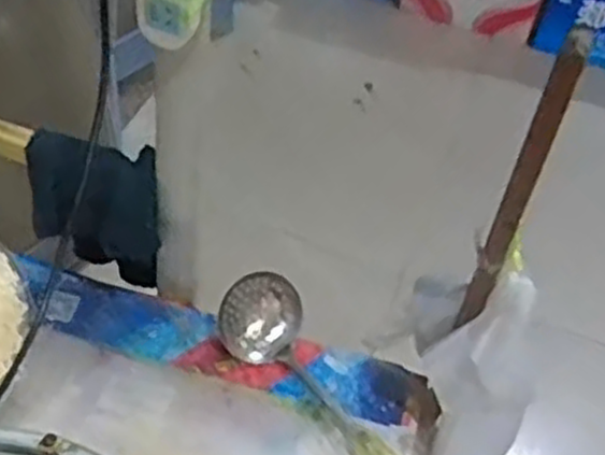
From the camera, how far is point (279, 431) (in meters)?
0.971

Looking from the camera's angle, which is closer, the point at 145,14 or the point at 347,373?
the point at 145,14

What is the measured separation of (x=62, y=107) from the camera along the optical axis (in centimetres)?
146.2

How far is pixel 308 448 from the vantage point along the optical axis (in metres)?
0.967

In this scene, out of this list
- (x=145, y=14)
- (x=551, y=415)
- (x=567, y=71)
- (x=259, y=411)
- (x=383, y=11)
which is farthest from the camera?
(x=383, y=11)

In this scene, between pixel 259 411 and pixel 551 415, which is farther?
pixel 551 415

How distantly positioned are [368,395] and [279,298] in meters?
0.158

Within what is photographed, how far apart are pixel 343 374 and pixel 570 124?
1.774 m

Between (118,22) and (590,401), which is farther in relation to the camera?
(590,401)

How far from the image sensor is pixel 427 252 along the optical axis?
1741 millimetres

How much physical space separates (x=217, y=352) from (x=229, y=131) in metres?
0.858

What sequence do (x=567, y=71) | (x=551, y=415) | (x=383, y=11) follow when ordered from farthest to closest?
(x=383, y=11), (x=551, y=415), (x=567, y=71)

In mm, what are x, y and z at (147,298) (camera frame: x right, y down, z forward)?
(-201, 92, 1087)

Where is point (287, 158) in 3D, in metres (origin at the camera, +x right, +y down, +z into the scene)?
(-0.034, -0.149, 1.843)

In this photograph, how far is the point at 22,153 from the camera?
999 millimetres

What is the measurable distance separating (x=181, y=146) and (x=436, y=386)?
0.385 m

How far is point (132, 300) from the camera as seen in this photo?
108.6cm

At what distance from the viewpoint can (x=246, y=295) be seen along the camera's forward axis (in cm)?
104.1

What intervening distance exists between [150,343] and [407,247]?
83.8 centimetres

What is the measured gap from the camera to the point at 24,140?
3.277ft

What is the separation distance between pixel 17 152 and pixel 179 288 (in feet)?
0.853

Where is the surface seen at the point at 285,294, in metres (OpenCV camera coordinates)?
(-0.022, 0.083, 1.056)

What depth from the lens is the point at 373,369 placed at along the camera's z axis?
1025 mm
